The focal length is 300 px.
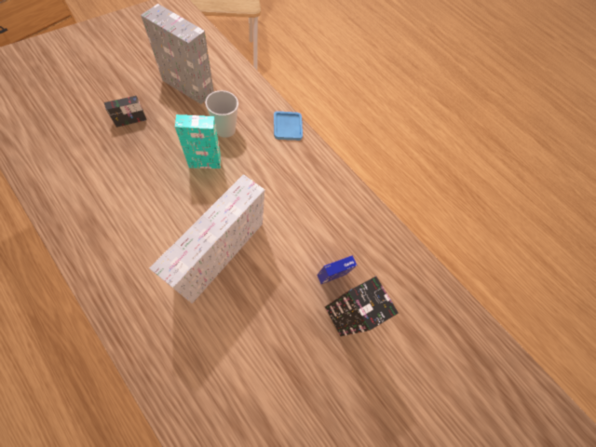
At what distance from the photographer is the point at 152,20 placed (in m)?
0.781

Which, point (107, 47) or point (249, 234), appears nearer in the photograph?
point (249, 234)

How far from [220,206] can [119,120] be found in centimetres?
49.7

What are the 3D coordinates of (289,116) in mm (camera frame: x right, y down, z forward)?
(-28, -343, 980)

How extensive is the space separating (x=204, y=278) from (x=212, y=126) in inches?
14.05

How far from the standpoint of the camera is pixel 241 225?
2.205 ft

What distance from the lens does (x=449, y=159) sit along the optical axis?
2.045m

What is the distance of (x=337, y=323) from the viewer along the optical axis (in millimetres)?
715

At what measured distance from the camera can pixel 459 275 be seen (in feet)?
5.647

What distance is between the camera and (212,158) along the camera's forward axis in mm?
829

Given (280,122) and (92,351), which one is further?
(92,351)

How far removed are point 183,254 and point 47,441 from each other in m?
1.279

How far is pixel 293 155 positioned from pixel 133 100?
1.541ft

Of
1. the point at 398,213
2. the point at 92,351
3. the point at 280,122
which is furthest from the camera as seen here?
the point at 398,213

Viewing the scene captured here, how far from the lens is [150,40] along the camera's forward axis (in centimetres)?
84.5

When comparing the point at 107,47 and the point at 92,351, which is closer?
the point at 107,47

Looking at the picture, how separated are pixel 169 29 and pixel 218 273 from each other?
24.92 inches

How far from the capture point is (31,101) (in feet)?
2.890

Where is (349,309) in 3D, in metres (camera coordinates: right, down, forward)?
(0.102, 0.170, 0.602)

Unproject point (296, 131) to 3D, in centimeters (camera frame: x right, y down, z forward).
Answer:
(-0.4, -28.9, 96.1)

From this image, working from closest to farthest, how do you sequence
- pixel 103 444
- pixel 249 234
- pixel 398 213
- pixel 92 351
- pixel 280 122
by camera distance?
pixel 249 234
pixel 280 122
pixel 103 444
pixel 92 351
pixel 398 213

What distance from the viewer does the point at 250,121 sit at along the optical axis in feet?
3.137

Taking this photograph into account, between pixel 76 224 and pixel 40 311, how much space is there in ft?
3.128
